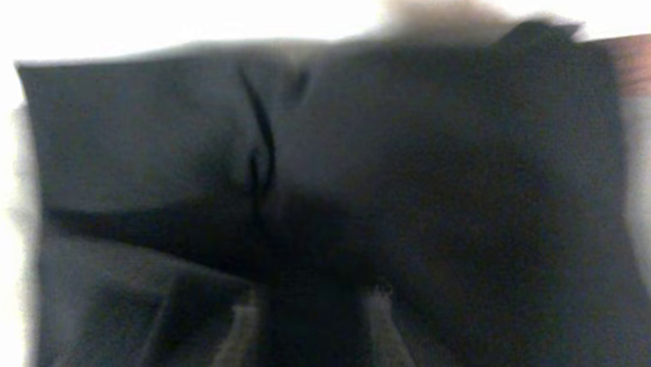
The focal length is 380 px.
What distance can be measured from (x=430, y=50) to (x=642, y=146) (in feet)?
0.415

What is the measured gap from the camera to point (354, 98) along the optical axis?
21.2 cm

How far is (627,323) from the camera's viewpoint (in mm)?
179

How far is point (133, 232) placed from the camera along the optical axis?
0.191 meters

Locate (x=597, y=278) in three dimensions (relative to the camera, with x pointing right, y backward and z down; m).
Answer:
(0.133, -0.186, 0.046)

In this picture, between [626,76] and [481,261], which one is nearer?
[481,261]

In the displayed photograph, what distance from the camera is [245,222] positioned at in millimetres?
193

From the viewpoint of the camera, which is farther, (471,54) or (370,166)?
(471,54)

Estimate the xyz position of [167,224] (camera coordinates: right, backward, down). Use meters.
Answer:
(-0.082, -0.193, 0.021)

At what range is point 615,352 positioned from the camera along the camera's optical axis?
0.567 feet

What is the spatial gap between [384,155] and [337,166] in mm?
26

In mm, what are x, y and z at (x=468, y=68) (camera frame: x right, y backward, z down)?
(86, -225, -69)

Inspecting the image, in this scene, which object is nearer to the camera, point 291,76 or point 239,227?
point 239,227

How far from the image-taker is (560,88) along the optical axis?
0.712 ft

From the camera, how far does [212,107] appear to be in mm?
214

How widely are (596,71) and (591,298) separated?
12.9 centimetres

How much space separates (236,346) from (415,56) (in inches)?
7.94

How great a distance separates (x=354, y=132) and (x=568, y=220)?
4.70 inches

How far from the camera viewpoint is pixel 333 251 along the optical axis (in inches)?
7.28

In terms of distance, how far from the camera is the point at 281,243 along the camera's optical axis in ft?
0.615

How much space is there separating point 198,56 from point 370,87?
4.05 inches
